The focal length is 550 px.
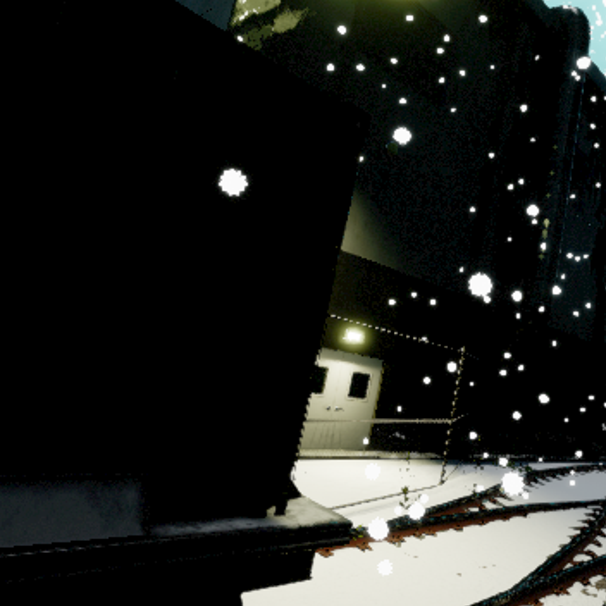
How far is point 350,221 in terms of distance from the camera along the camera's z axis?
14217 mm

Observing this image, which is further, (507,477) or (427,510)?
(427,510)

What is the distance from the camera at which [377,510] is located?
977 centimetres

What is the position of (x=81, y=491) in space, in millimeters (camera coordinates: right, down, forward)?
(-970, 839, 2814)

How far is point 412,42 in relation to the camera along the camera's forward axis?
15.2 meters

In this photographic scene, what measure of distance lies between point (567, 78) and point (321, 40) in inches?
389

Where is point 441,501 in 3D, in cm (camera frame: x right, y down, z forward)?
(274, 375, 1062)

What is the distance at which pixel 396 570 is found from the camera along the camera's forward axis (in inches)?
272

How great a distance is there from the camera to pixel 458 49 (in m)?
16.3

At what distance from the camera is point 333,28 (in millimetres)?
13338

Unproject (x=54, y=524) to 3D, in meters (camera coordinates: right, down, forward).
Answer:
(-1.03, 0.93, 2.68)

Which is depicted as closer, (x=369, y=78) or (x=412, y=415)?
(x=369, y=78)

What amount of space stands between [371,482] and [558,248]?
33.7 ft

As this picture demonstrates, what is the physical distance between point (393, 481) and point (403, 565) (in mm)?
5576

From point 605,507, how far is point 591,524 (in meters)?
2.04

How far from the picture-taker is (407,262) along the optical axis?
15624 mm

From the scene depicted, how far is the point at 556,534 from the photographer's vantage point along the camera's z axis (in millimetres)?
9560

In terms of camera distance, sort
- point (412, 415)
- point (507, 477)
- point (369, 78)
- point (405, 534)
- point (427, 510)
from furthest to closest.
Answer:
1. point (412, 415)
2. point (369, 78)
3. point (427, 510)
4. point (405, 534)
5. point (507, 477)

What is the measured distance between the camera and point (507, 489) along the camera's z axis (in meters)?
4.26

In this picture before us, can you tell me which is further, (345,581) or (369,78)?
(369,78)

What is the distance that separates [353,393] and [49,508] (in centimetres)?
1257

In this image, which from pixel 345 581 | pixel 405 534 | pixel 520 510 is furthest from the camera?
pixel 520 510

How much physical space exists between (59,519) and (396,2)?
15770 mm
